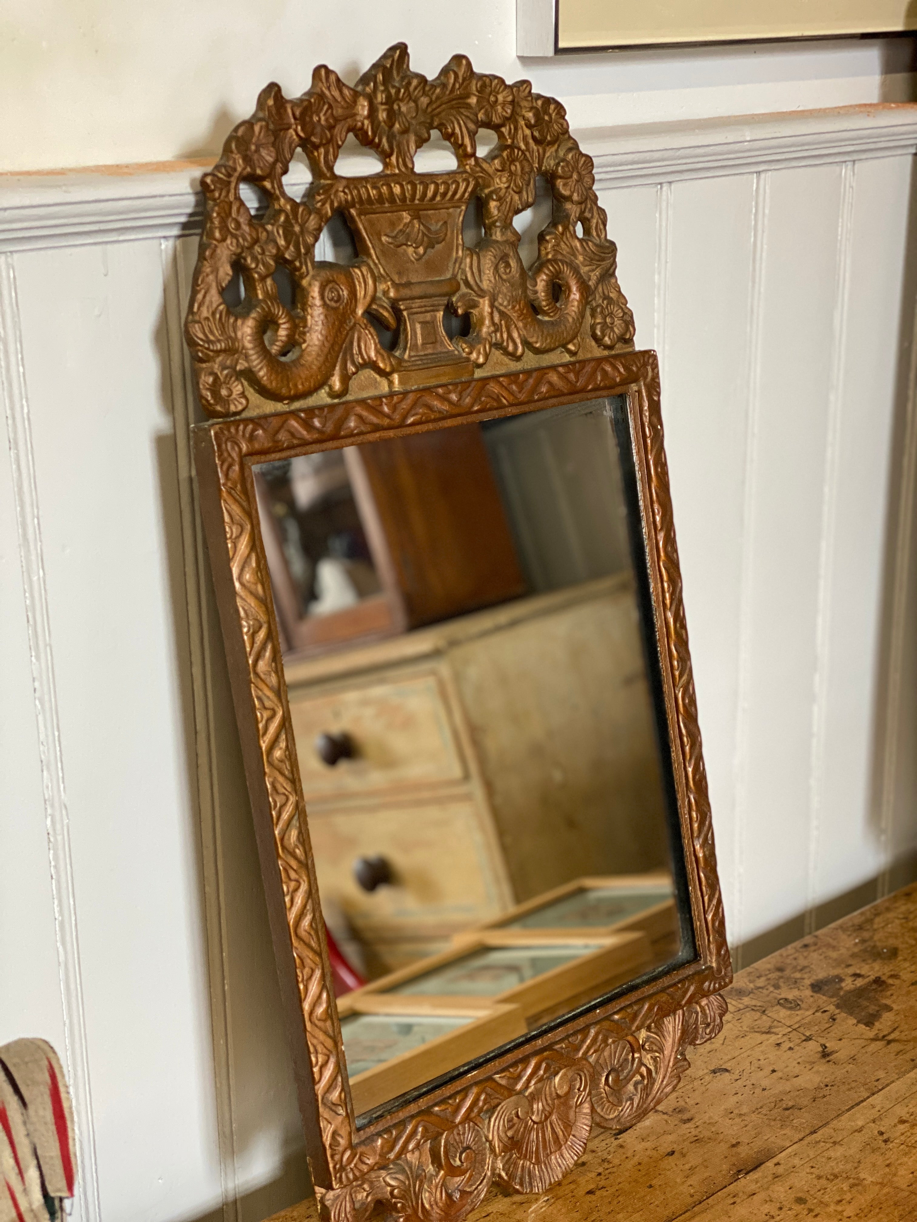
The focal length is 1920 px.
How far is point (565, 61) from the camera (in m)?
1.260
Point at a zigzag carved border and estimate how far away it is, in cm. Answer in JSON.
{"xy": [575, 1055], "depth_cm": 122.1}
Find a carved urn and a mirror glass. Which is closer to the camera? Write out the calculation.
Carved urn: pixel (414, 263), depth ≈ 115.3 cm
Mirror glass: pixel (475, 733), depth ≈ 136.4 cm
Depths: 115.3 < 136.4
Answer: carved urn
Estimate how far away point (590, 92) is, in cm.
128.1
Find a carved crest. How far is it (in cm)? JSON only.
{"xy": [398, 241], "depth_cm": 114.5}
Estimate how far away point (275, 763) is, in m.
1.112
